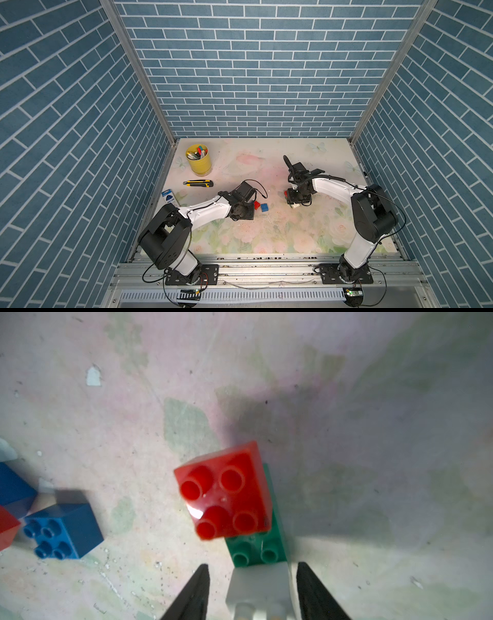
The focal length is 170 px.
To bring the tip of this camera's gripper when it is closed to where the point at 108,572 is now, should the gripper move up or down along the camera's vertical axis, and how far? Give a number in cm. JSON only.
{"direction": "down", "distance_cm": 3.3}

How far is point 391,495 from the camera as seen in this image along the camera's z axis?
9.4cm

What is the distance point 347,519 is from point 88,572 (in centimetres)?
21.6

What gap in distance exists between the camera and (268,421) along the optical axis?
93mm

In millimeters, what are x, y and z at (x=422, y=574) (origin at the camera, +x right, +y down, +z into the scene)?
(107, 60, 106)

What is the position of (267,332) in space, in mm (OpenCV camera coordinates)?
(9, -60, 82)

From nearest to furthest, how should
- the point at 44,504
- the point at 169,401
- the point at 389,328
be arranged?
1. the point at 389,328
2. the point at 169,401
3. the point at 44,504

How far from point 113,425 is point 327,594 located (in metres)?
0.142

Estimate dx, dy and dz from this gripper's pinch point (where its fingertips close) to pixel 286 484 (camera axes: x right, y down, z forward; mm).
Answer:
(22, -42, 6)

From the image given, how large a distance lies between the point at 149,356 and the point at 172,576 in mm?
145

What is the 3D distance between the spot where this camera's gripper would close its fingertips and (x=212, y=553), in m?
0.040

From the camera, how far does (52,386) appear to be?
107mm

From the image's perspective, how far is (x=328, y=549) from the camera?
110mm

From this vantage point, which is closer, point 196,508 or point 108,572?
point 196,508

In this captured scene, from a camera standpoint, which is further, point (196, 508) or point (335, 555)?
point (335, 555)

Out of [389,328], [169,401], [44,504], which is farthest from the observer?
[44,504]

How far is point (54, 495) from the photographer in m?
0.133

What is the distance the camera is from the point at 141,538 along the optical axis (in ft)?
0.432

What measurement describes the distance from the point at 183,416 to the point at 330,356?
8.0cm

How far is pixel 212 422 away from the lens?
0.098m

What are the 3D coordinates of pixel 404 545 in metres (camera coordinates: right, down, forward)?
(0.093, 0.042, 0.102)

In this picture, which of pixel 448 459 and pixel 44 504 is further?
pixel 44 504

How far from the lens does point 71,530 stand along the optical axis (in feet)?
0.385

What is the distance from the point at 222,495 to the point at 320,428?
0.195 ft

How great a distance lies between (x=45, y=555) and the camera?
12.1cm

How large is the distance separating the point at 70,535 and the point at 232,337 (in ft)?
0.507

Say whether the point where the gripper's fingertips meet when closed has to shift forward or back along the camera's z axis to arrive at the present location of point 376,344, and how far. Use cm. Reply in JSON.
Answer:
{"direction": "back", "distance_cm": 1.8}
